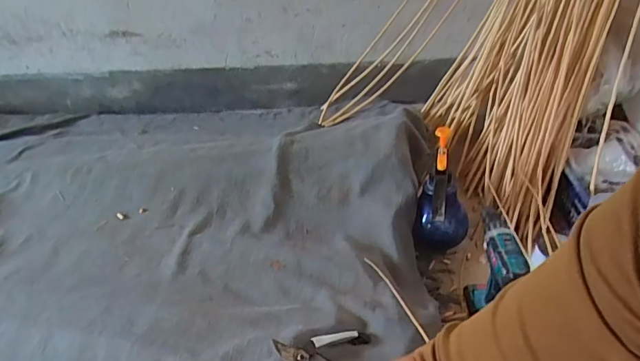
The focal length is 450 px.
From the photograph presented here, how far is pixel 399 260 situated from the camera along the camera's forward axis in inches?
35.51

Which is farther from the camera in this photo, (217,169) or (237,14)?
(237,14)

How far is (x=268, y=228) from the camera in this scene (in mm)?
1006

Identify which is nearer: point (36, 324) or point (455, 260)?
point (36, 324)

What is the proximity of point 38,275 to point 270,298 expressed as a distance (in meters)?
0.470

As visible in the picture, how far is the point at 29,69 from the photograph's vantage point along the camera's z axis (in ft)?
4.520

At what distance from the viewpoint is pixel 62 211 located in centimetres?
104.1

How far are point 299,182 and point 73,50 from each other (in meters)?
0.850

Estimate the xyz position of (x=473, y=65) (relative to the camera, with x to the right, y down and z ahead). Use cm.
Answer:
(41.3, -31.1, 121.1)

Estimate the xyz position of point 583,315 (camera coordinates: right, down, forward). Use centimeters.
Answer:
(15.0, 7.7, 25.6)

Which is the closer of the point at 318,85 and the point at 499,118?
the point at 499,118

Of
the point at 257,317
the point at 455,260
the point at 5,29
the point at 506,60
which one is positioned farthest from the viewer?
the point at 5,29

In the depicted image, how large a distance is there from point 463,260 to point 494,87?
0.483m

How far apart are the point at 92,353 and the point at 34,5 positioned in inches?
40.49

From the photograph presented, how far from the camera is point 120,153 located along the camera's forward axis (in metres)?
1.163

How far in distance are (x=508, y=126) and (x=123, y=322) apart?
3.306 ft

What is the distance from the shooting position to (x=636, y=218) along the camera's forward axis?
0.238 meters

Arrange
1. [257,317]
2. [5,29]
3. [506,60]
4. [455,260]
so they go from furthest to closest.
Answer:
[5,29] → [506,60] → [455,260] → [257,317]

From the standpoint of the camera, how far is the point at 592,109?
1040 millimetres

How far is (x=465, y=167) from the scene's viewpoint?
1239 mm

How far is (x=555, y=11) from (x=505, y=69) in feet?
0.557

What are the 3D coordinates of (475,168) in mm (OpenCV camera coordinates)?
(427, -33, 1231)

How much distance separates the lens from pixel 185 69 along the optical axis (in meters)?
1.362
